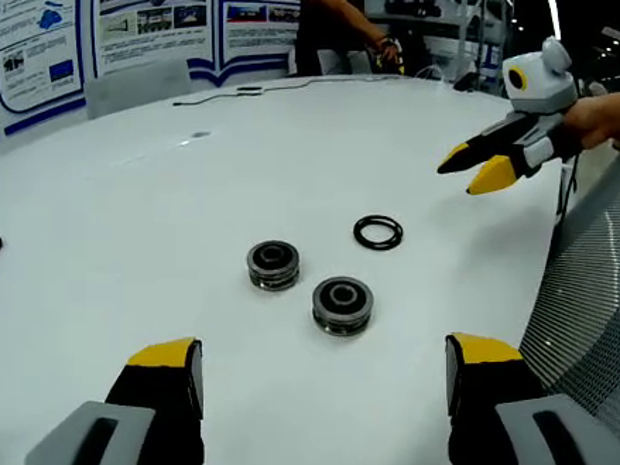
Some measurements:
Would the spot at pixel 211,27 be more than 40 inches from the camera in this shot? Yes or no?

yes

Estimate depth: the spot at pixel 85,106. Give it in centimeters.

152.0 centimeters

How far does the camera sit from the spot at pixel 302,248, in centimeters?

27.7 centimeters

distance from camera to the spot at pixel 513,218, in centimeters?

31.2 centimeters

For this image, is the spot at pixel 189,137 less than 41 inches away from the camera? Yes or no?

yes

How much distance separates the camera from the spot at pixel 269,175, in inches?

15.8 inches

